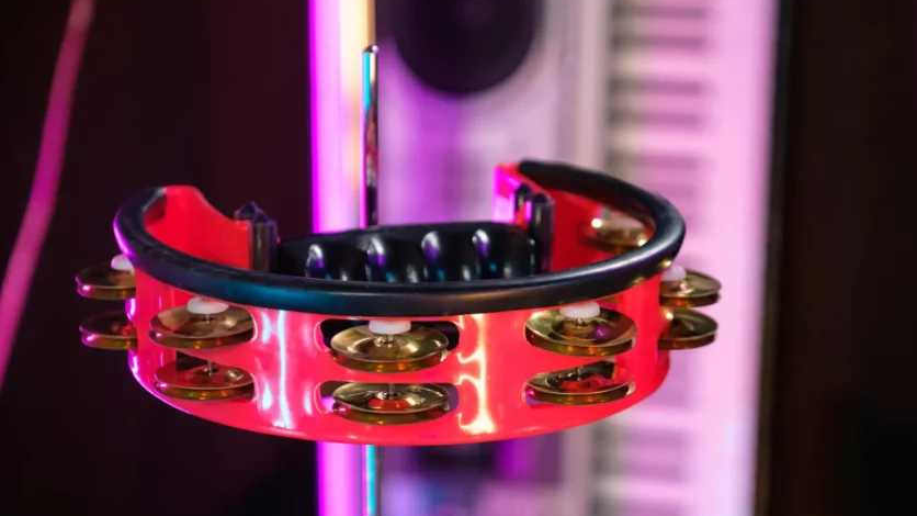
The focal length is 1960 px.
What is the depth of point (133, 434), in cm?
119.5
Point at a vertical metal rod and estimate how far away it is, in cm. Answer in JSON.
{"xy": [371, 221], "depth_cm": 91.2}
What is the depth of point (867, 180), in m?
1.140
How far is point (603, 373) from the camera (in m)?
0.831
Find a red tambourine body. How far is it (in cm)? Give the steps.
Position in the image: (464, 366)
Endpoints: (136, 329), (666, 352)
Apparent size = √((666 - 136)² + (352 - 329)²) = 530 px
Real size ≈ 21.4 cm
Depth = focal length · real size / apparent size = 1960 · 21.4 / 530 = 79.1 cm
